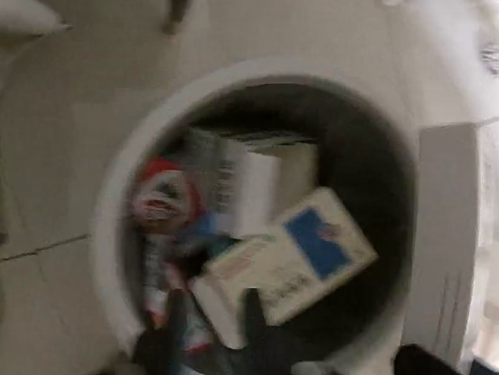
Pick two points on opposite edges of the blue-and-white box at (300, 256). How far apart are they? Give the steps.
Real size ≈ 14.2 cm
Edges: (208, 319), (354, 220)
Apparent size = √((354 − 208)² + (319 − 220)²) = 176 px
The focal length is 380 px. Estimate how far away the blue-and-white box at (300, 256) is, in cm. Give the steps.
Distance = focal length × real size ÷ apparent size = 380 × 14.2 ÷ 176 = 30.7 cm
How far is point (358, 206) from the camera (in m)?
0.305
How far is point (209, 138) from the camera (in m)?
0.286
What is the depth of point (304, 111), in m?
0.262
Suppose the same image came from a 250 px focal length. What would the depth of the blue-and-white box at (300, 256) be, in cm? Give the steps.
Distance = focal length × real size ÷ apparent size = 250 × 14.2 ÷ 176 = 20.2 cm
